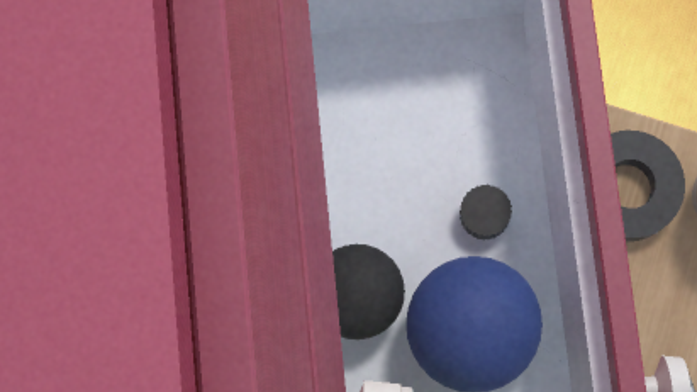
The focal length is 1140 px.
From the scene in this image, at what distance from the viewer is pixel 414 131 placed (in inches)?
23.86

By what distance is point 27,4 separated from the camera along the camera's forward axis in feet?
0.795

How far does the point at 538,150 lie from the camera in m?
0.599

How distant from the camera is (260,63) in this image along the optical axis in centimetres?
30.7

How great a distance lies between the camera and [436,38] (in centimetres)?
61.4

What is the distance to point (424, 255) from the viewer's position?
594mm

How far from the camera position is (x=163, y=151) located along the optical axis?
0.770ft

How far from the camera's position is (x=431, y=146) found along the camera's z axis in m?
0.604

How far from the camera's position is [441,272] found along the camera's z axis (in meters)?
0.541

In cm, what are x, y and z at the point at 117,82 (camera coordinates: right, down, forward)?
(-4.6, -2.3, 23.8)
